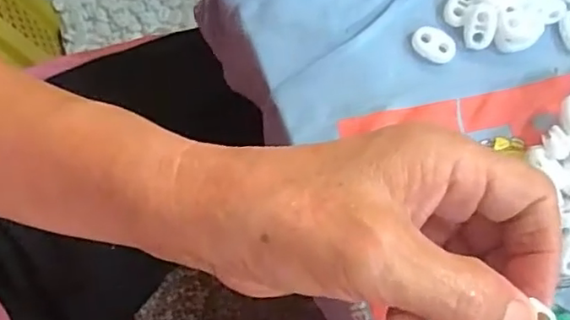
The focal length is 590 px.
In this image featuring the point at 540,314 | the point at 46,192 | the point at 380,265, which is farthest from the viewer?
the point at 46,192

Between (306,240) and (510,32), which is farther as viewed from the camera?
(510,32)

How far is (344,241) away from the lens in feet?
0.550

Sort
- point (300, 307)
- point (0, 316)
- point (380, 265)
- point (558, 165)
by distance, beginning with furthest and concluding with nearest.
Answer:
1. point (300, 307)
2. point (0, 316)
3. point (558, 165)
4. point (380, 265)

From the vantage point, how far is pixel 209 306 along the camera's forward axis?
0.786 metres

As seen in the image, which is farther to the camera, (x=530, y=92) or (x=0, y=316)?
(x=0, y=316)

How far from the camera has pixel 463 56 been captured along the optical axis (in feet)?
1.001

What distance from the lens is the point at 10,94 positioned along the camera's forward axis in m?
0.235

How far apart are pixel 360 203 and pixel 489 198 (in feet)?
0.169

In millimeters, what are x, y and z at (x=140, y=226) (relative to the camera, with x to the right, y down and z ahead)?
(-49, 23, 205)

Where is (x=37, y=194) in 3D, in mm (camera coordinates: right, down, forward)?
(-94, 13, 229)

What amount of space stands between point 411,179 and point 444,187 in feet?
0.039

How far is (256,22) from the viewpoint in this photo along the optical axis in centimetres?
30.7

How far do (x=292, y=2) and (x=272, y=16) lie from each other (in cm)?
1.2

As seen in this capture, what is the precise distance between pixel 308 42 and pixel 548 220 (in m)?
0.156

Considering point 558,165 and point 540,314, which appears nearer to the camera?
point 540,314

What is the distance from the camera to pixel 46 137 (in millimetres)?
217

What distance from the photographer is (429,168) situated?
18.6 centimetres

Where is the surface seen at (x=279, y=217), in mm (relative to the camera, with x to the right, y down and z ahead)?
(-2, 17, 176)

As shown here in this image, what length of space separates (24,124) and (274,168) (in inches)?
3.94

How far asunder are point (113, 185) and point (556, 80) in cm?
22.4

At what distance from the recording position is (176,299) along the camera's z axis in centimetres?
78.6

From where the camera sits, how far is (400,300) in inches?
6.65
